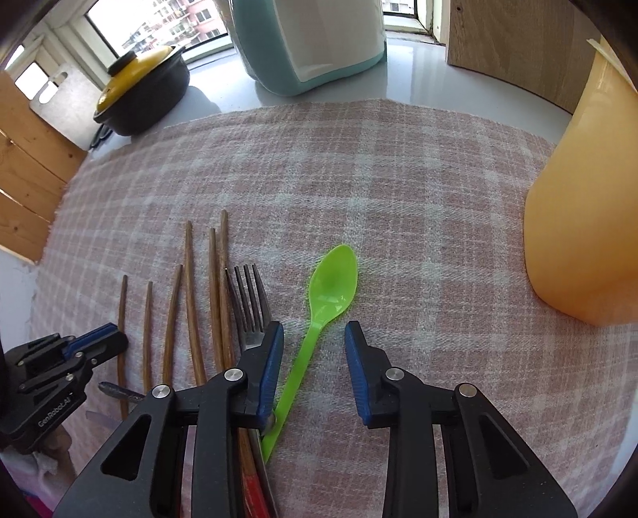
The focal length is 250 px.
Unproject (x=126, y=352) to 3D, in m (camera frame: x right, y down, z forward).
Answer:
(-0.157, 0.073, 0.151)

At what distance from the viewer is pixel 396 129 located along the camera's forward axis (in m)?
0.161

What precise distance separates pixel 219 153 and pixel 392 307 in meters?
0.185

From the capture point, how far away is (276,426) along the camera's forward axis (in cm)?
11.5

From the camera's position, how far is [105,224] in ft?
0.670

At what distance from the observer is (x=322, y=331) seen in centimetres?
12.9

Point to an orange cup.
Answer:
(586, 222)

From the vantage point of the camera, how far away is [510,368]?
9.9cm

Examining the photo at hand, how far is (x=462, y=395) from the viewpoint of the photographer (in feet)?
0.204

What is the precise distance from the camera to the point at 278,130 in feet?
0.599

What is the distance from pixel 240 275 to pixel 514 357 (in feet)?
0.578

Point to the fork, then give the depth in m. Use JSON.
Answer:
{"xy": [251, 302], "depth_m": 0.140}

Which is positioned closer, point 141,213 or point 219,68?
point 141,213

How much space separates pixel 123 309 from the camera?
0.531ft

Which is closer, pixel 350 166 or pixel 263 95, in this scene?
pixel 350 166

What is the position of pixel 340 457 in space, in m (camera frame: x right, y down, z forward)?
(0.014, 0.107, 0.105)

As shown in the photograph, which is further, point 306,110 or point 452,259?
point 306,110

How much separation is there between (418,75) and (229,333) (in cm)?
29.5

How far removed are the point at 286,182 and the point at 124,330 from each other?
0.595 feet
